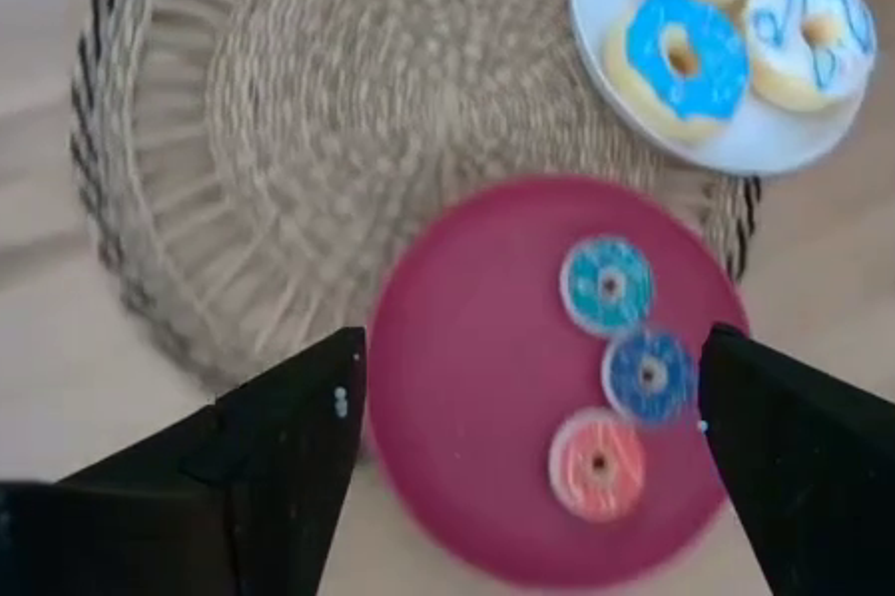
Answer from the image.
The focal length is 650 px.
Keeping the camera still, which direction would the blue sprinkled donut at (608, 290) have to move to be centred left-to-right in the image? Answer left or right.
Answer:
Left
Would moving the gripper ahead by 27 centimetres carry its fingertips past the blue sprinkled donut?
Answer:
Yes
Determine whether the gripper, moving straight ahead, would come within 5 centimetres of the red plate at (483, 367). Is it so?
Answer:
No
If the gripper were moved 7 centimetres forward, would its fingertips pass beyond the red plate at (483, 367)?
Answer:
No
